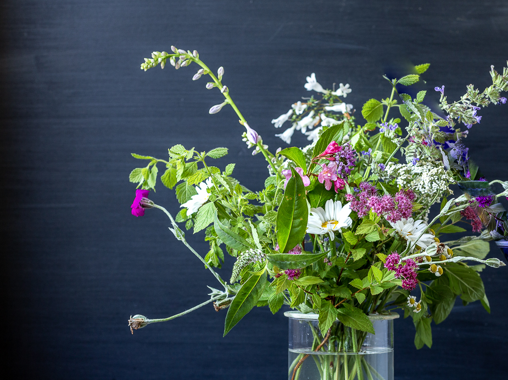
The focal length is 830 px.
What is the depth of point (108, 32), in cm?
128.5
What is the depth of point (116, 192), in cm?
128.9
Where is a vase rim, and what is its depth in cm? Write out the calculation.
Position in the image: (315, 315)
Edge pixels: (284, 315), (398, 317)
Size in the image = sqrt((398 - 284)^2 + (317 - 315)^2) = 114 px
Actual size: about 13.8 cm
Distance = focal length * actual size / size in the image = 830 * 13.8 / 114 = 100.5 cm
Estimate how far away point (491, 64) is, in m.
1.269
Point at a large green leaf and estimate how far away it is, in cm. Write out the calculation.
Position in the image: (292, 214)
Edge pixels: (287, 252), (297, 171)
Size in the image = sqrt((297 - 287)^2 + (252 - 171)^2) = 82 px
Actual size: about 8.7 cm
Distance = focal length * actual size / size in the image = 830 * 8.7 / 82 = 88.1 cm
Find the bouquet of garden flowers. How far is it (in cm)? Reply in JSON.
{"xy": [346, 210], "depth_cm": 92.1}
